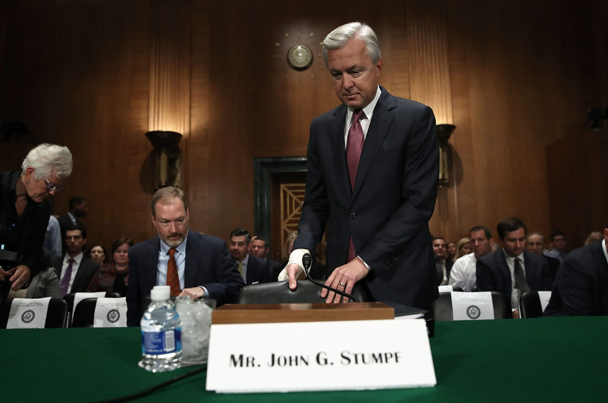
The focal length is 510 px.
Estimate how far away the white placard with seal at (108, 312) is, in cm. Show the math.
Endpoints: (94, 312), (126, 312)
Physical span: about 18.3 cm
Apparent span = 126 - 94 = 32 px
Distance = focal length * physical span / apparent span = 510 * 18.3 / 32 = 291.7 cm
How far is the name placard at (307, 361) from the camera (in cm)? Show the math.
Endpoints: (207, 359), (432, 352)
Physical span: about 35.4 cm
Apparent span = sqrt((432 - 207)^2 + (359 - 352)^2) = 225 px
Distance = focal length * physical span / apparent span = 510 * 35.4 / 225 = 80.2 cm
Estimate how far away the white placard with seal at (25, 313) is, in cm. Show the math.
Endpoints: (9, 313), (47, 313)
Physical span: about 21.0 cm
Apparent span = 47 - 9 = 38 px
Distance = focal length * physical span / apparent span = 510 * 21.0 / 38 = 281.8 cm
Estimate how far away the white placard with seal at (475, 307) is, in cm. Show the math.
Endpoints: (452, 306), (493, 306)
Physical span: about 23.5 cm
Apparent span = 493 - 452 = 41 px
Distance = focal length * physical span / apparent span = 510 * 23.5 / 41 = 292.3 cm
